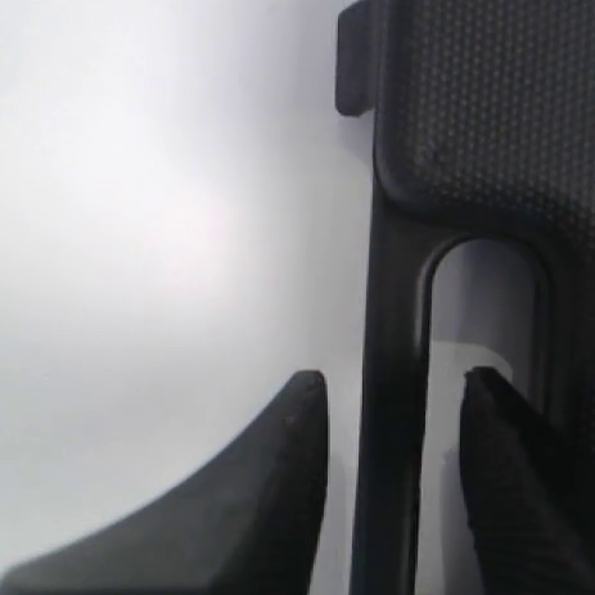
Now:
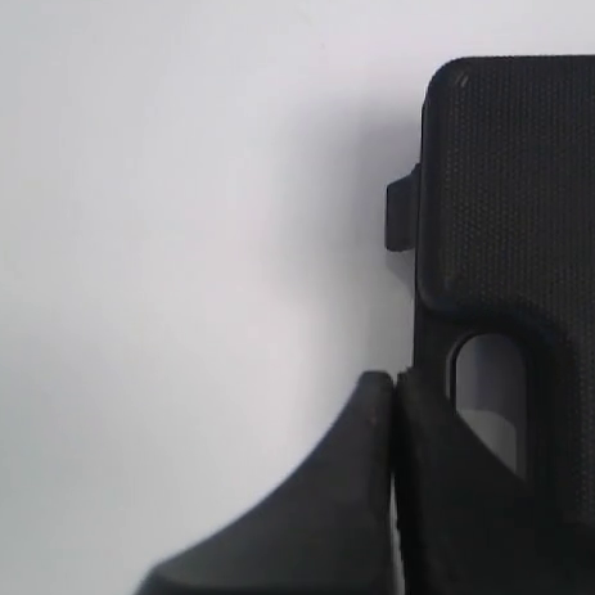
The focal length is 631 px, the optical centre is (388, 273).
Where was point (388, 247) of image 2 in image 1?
[340, 109]
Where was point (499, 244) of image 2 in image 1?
[506, 99]
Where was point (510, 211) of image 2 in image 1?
[528, 43]
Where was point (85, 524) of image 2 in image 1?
out of view
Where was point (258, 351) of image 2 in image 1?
[160, 252]
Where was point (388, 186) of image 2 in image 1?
[340, 16]
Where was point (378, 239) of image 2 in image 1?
[326, 94]
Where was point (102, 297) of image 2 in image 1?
out of view
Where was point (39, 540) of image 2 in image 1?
out of view
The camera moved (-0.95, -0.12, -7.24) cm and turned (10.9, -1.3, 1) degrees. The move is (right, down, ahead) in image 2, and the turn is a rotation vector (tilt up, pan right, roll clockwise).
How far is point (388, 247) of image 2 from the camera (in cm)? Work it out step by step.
In image 1: (340, 109)
Lens distortion: small
Corrected for the turn = (340, 109) rotated by (-10.9, 1.3, -1) degrees = (354, 233)
Disparity in x = 354 - 388 = -34 px
Pixels from centre = 354 - 388 = -34 px
Depth = (focal length * move right - pixels from centre * move ahead) / disparity = (631 * (-0.95) - (-34) * (-7.24)) / (-34) = (-599.45 - 246.16) / (-34) = -845.61 / (-34) = 24.9 cm
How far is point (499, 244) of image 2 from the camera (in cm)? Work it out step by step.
In image 1: (506, 99)
Lens distortion: small
Corrected for the turn = (506, 99) rotated by (-10.9, 1.3, -1) degrees = (515, 221)
Disparity in y = 221 - 244 = -23 px
Pixels from centre = 221 - 273 = -52 px
Depth = (focal length * move down - pixels from centre * move ahead) / disparity = (631 * (-0.12) - (-52) * (-7.24)) / (-23) = (-75.72 - 376.48) / (-23) = -452.2 / (-23) = 19.7 cm
